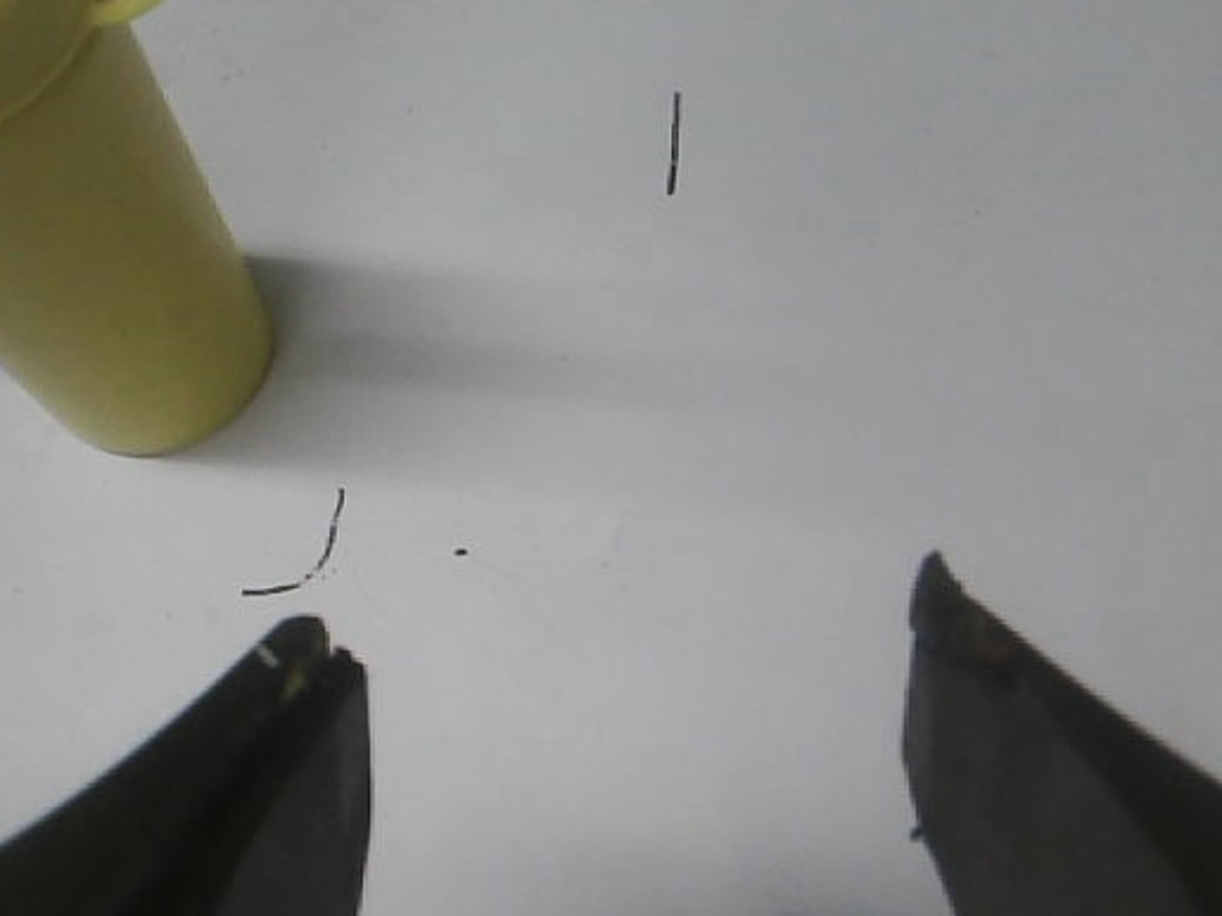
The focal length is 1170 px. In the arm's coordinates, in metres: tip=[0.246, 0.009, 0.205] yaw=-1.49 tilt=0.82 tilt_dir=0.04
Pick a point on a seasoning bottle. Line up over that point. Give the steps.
Seasoning bottle: at (46, 191)
Going straight down, the gripper lands at: (609, 850)
Error right in the image ≈ -0.099 m
Error up in the image ≈ 0.101 m
Image right, in the arm's axes = (cos(yaw), sin(yaw)) = (cos(-1.49), sin(-1.49)) = (0.081, -0.997)
Image up, in the arm's axes = (-sin(yaw), cos(yaw)) = (0.997, 0.081)
Move = error right × image right + error up × image up = -0.099 × (0.081, -0.997) + 0.101 × (0.997, 0.081) = (0.093, 0.107) m
New position = tip + move = (0.246, 0.009) + (0.093, 0.107) = (0.339, 0.116) m
Length of the move = √(0.093² + 0.107²) = 0.142 m
Lined up already (within 0.02 m)? 0.142 ≥ 0.02, so no
